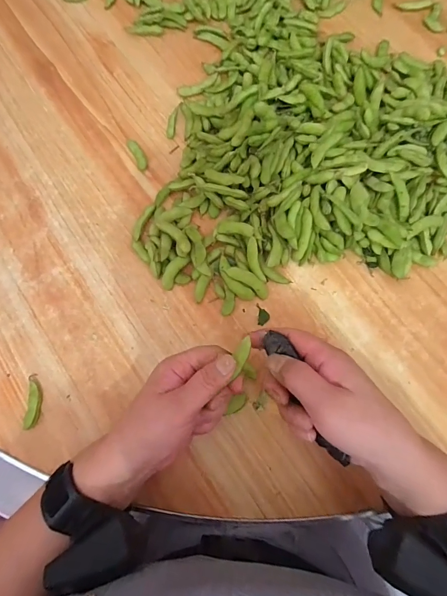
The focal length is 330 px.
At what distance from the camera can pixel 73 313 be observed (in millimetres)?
371

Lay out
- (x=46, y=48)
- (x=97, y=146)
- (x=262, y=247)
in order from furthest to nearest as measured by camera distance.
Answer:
(x=46, y=48) → (x=97, y=146) → (x=262, y=247)

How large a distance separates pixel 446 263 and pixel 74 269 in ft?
1.386

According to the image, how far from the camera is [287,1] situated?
1.583 ft

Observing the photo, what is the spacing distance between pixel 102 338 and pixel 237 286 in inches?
6.22

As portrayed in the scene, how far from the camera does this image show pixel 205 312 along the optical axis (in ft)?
1.207

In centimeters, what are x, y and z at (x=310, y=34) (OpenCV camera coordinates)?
(11.9, -36.2, 46.0)

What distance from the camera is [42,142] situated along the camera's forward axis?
1.435ft

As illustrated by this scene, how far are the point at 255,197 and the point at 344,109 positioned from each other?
6.55 inches

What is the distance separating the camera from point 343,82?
1.431 feet

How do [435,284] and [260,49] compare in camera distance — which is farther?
[260,49]

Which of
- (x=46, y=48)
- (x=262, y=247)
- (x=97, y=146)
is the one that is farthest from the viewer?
(x=46, y=48)

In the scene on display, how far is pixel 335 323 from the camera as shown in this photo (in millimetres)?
361

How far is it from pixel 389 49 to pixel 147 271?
17.89 inches

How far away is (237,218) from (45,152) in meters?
0.268

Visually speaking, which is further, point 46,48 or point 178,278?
point 46,48

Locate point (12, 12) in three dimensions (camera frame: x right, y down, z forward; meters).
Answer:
(-0.320, -0.432, 0.507)

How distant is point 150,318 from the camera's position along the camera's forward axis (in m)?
0.369

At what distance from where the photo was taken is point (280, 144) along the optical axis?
1.240ft

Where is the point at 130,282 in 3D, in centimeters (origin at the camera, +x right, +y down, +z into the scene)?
(-10.5, -1.8, 38.1)

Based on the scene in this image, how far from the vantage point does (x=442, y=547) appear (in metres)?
0.222

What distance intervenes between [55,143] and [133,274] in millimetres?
217

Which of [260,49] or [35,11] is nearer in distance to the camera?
[260,49]
